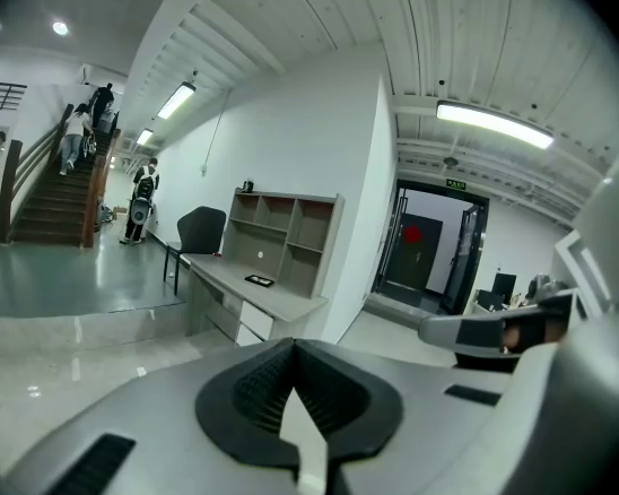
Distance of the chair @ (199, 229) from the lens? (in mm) roughly 1211 mm
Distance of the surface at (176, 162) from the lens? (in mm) roughly 2454 mm
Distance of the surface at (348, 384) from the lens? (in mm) roughly 60 mm
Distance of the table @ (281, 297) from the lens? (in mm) roughly 846 mm
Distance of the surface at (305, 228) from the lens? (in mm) roughly 1118 mm
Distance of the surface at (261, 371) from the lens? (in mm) roughly 71 mm
